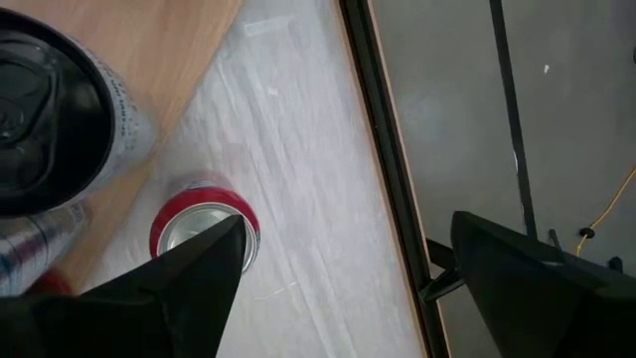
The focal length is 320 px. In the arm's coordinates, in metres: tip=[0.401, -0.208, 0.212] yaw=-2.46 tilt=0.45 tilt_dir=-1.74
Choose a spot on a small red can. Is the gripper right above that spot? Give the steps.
Small red can: pixel (204, 203)
Going straight down, the gripper lands at: (251, 183)
Error right in the image ≈ -0.045 m
Error up in the image ≈ 0.000 m
Image right, in the arm's axes = (cos(yaw), sin(yaw)) = (cos(-2.46), sin(-2.46)) = (-0.777, -0.630)
Image up, in the arm's axes = (-sin(yaw), cos(yaw)) = (0.630, -0.777)
Move = error right × image right + error up × image up = -0.045 × (-0.777, -0.630) + 0.000 × (0.630, -0.777) = (0.035, 0.028) m
Target = tip + move = (0.401, -0.208) + (0.035, 0.028) = (0.436, -0.180) m
Length of the move = √(0.035² + 0.028²) = 0.045 m
Lined up (within 0.02 m)? 0.045 ≥ 0.02, so no
